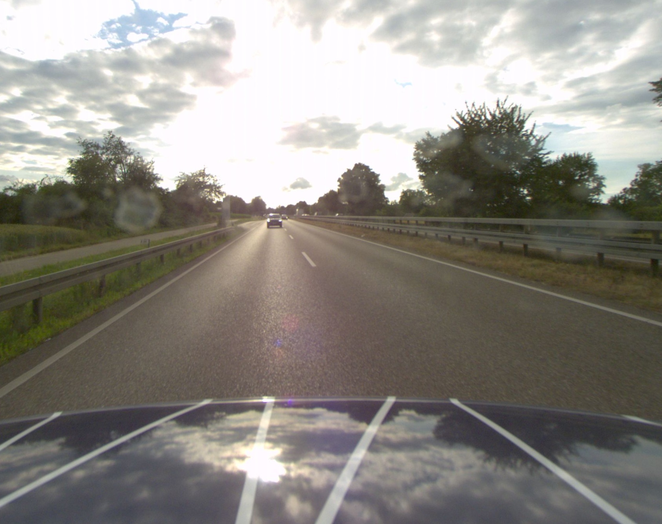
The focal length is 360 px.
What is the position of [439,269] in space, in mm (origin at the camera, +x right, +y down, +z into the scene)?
(2838, 142, 10455)

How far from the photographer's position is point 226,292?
7.58 meters

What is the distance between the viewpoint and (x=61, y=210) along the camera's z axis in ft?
76.7

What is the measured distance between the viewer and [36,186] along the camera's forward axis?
2303 cm

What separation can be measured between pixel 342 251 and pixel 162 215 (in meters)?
28.4

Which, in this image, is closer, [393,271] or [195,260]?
[393,271]

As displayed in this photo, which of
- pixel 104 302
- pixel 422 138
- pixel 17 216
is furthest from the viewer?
pixel 422 138

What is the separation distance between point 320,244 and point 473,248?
6.82 m

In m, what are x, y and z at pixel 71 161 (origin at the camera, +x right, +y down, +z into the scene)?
(-21.29, -8.04, 25.38)

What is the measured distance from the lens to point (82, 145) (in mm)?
36969

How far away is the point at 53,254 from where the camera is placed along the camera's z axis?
15391 mm

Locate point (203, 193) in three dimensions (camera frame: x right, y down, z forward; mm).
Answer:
(-21798, -11519, 56623)

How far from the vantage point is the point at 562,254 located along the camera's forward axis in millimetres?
11872

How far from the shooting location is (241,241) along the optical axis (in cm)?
2139

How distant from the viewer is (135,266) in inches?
323

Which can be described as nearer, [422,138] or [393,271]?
[393,271]

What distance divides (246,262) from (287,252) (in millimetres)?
3222

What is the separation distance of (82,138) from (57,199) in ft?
63.2

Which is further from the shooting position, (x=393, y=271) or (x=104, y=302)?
(x=393, y=271)

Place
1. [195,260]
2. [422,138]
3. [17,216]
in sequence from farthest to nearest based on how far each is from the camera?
[422,138] → [17,216] → [195,260]

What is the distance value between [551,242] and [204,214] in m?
59.5

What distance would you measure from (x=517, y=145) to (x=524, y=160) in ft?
5.23

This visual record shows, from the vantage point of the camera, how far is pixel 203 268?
11.0 m
